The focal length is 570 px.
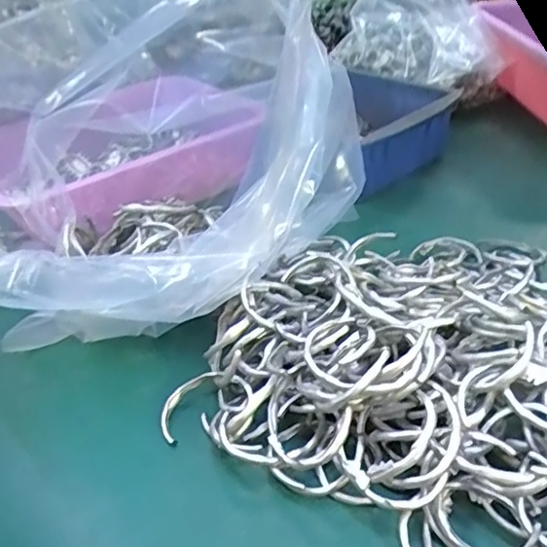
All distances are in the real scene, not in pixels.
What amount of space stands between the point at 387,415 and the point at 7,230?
1.481 ft

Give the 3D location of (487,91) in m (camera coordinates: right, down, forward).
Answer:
(0.285, -0.240, 0.786)

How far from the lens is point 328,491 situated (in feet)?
1.037

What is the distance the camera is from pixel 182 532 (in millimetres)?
318

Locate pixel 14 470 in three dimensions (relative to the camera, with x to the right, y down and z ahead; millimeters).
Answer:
(-167, 127, 358)

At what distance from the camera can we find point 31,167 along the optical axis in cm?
47.6

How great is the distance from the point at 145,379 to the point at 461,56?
573mm

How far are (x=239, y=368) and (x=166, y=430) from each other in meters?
0.063

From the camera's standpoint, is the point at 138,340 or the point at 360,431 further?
the point at 138,340

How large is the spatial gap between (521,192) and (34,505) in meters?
0.551

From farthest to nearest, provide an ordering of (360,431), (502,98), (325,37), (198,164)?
(325,37), (502,98), (198,164), (360,431)

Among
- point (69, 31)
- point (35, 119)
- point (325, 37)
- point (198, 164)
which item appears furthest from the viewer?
point (325, 37)

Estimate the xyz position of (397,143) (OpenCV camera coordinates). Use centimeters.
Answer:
(12.9, -13.4, 60.9)

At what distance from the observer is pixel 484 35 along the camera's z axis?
0.707 metres

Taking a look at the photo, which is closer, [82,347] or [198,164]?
[82,347]

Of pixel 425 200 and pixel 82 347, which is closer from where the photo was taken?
pixel 82 347

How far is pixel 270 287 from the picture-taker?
40.8cm

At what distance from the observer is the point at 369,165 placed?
59.5 cm

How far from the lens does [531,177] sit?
0.644m

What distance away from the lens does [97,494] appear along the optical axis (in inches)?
13.35

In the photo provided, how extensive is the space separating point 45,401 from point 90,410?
3.8cm

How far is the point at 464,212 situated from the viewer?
1.977ft

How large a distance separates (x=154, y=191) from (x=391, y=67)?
348mm
